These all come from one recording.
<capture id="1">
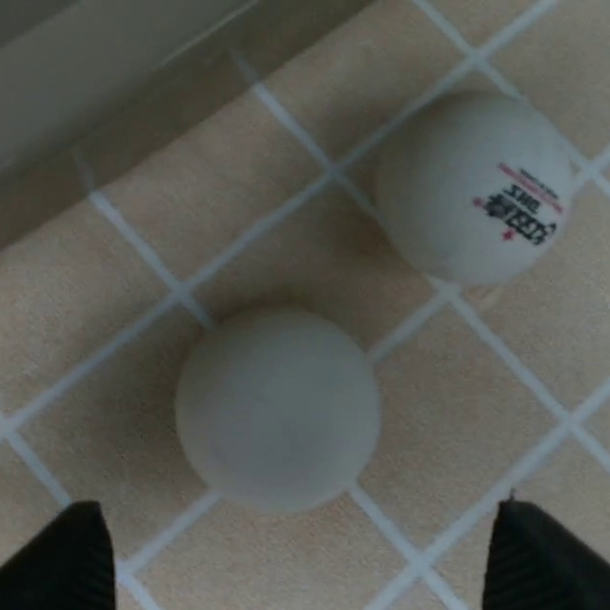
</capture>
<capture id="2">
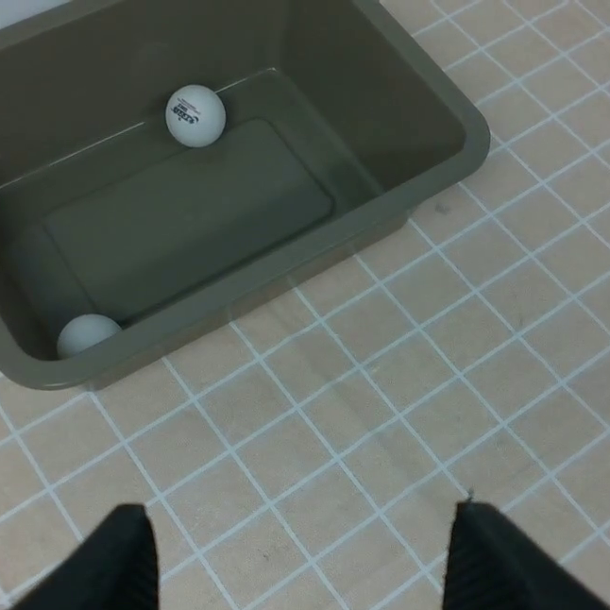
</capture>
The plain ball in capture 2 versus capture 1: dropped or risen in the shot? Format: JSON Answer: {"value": "risen"}
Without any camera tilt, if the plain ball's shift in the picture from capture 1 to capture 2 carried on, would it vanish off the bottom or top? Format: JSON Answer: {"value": "top"}
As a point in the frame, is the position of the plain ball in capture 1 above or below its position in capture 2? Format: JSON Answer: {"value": "below"}
